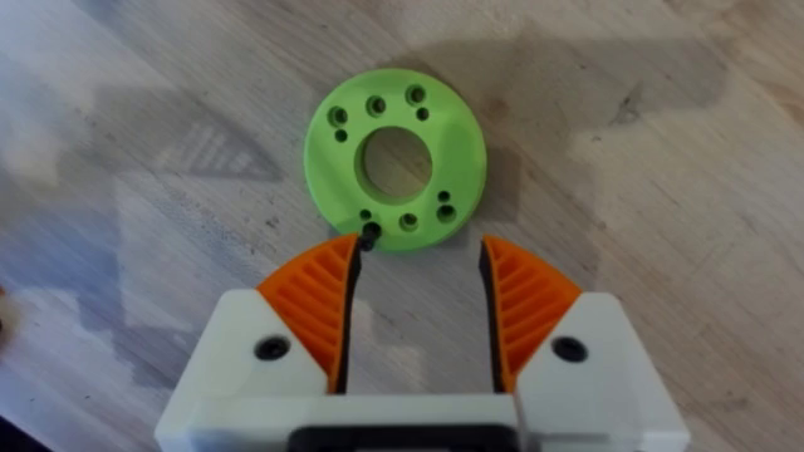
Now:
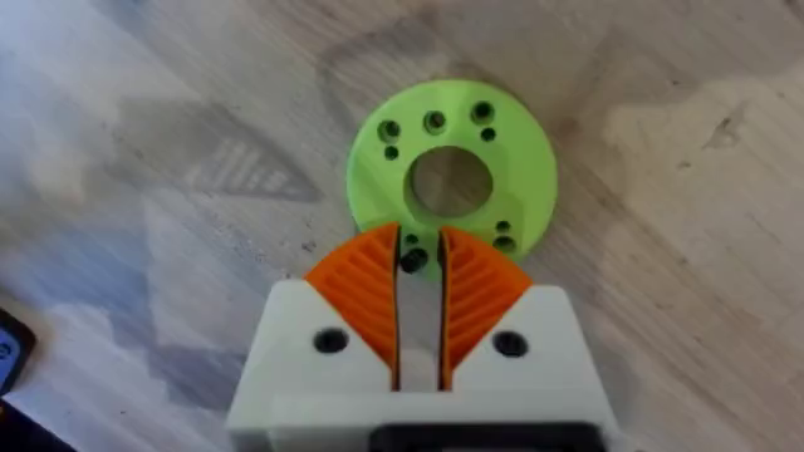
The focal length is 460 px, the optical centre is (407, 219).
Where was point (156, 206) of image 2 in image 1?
[127, 188]
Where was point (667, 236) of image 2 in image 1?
[587, 202]
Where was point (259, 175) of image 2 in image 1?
[225, 156]
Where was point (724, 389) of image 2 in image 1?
[646, 343]
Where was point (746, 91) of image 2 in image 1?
[642, 73]
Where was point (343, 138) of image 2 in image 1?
[301, 120]
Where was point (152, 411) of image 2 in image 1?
[117, 393]
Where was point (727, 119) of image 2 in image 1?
[628, 98]
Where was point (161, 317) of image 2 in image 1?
[129, 296]
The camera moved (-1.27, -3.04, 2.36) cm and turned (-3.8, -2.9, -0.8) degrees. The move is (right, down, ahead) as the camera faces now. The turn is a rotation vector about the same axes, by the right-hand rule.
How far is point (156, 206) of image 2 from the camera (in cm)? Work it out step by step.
Same point in image 1: (127, 188)
Lens distortion: small
Corrected for the turn = (127, 188) rotated by (3.8, 2.9, 0.8) degrees = (157, 155)
Parallax in y = 155 − 206 = -51 px
Pixels from centre = 155 − 219 = -64 px
Depth = (focal length × move down − pixels from centre × move ahead) ÷ parallax = (460 × (-3.04) − (-64) × 2.36) ÷ (-51) = (-1398.4 − (-151.04)) ÷ (-51) = -1247.36 ÷ (-51) = 24.5 cm
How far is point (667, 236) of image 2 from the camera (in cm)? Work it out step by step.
Same point in image 1: (587, 202)
Lens distortion: small
Corrected for the turn = (587, 202) rotated by (3.8, 2.9, 0.8) degrees = (616, 173)
Parallax in y = 173 − 236 = -63 px
Pixels from centre = 173 − 219 = -46 px
Depth = (focal length × move down − pixels from centre × move ahead) ÷ parallax = (460 × (-3.04) − (-46) × 2.36) ÷ (-63) = (-1398.4 − (-108.56)) ÷ (-63) = -1289.84 ÷ (-63) = 20.5 cm
